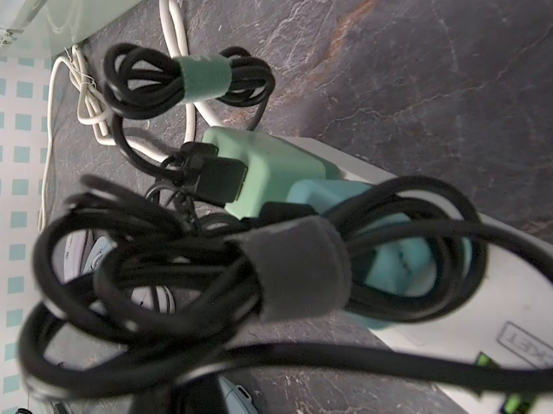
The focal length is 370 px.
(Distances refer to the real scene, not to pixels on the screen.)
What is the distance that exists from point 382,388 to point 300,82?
14.6cm

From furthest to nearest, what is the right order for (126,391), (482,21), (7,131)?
1. (7,131)
2. (482,21)
3. (126,391)

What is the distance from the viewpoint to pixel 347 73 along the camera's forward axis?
19.6 cm

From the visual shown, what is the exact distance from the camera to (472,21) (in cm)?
16.2

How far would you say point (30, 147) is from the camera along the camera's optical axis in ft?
2.050

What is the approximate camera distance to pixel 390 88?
0.183 meters

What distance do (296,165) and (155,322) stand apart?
0.091 meters

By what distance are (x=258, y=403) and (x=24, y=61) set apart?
0.696 m

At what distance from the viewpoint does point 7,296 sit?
628 millimetres

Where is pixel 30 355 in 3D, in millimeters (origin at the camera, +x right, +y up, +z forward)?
(-40, -23, 55)

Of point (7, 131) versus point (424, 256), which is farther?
point (7, 131)

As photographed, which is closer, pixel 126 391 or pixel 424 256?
pixel 126 391

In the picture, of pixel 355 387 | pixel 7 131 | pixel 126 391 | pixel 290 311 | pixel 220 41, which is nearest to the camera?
pixel 126 391

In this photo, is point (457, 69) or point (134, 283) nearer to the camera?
point (134, 283)

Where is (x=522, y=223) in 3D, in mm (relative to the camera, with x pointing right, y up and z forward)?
(81, -3, 158)

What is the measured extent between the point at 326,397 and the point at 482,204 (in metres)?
0.117

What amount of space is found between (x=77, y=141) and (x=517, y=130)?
0.488m

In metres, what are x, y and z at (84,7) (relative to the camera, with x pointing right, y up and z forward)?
(-0.187, 0.186, 0.314)

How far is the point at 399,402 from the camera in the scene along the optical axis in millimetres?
191

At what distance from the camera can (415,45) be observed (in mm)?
176

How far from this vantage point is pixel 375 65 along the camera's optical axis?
0.615 feet

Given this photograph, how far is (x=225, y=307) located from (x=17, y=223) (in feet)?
2.426

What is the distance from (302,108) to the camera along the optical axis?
8.47 inches
